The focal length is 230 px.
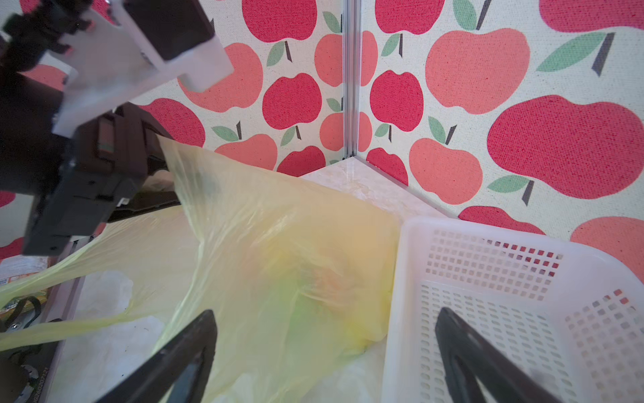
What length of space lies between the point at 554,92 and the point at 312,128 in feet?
1.776

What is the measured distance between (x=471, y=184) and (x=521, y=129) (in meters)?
0.134

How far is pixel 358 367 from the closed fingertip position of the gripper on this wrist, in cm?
27.1

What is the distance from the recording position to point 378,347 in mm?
318

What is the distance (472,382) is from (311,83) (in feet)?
2.217

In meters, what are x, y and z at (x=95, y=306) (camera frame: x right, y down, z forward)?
(-0.398, 0.187, 0.390)

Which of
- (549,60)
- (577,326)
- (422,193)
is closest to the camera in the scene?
(577,326)

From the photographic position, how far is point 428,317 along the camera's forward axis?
1.112ft

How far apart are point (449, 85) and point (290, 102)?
0.397 metres

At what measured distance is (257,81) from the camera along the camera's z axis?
56.9cm

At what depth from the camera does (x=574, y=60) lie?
0.314 m

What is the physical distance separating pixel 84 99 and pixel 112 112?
0.074 feet

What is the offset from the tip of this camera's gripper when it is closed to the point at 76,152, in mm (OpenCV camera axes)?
(-113, -67, 8)

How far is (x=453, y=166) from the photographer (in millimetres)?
513

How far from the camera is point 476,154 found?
46.2 centimetres

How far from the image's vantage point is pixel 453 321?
0.083 meters

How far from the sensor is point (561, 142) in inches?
13.76

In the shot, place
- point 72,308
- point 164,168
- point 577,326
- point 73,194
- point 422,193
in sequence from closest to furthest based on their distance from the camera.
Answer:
point 73,194 → point 164,168 → point 577,326 → point 72,308 → point 422,193

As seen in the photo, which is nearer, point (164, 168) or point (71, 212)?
point (71, 212)

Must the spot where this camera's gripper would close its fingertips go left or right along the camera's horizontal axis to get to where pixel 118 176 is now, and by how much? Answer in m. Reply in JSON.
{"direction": "left", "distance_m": 0.102}

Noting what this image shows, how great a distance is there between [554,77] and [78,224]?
0.549m

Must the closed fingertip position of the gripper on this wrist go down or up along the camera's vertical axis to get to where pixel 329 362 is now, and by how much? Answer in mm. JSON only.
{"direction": "down", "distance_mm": 166}

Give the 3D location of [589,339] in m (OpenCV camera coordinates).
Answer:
(0.327, 0.172, 0.279)

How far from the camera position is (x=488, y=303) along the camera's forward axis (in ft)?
1.151

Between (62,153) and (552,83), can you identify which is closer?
(62,153)

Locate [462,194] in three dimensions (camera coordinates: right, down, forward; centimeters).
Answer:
(31.2, 0.5, 51.3)

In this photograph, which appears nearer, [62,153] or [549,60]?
[62,153]
